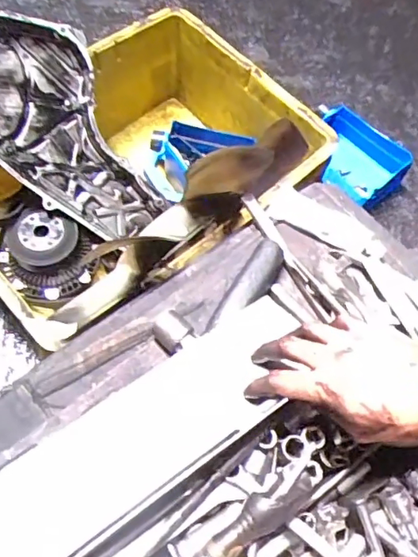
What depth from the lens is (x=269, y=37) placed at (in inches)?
48.50

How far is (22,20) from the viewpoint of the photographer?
78.0 cm

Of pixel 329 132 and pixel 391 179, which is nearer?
pixel 329 132

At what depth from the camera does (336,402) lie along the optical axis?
41.3 cm

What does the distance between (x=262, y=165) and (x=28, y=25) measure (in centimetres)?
43.8

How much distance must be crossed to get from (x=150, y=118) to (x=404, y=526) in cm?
85.8

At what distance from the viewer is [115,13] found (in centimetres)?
119.4

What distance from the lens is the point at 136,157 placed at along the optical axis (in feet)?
3.360

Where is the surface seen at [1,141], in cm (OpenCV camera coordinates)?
(-31.2, -20.6, 81.9)

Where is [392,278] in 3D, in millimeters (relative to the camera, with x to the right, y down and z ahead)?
(203, 0, 611)

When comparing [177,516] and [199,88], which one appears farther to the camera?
[199,88]

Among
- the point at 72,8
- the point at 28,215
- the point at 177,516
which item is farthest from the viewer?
the point at 72,8

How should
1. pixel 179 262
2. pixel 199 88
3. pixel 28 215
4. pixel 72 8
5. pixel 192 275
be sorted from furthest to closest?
pixel 72 8, pixel 199 88, pixel 28 215, pixel 179 262, pixel 192 275

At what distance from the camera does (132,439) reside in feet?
1.650

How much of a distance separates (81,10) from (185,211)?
2.531 feet

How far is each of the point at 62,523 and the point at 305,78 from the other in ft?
3.337

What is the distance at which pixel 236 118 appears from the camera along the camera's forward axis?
102.8cm

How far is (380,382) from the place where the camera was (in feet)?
1.322

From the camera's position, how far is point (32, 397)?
0.527 metres

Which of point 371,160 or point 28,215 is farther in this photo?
point 371,160

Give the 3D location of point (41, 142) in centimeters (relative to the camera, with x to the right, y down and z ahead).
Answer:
(-26.0, -21.2, 84.8)

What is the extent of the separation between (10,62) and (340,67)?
0.730m

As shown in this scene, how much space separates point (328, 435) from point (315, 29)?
1065mm
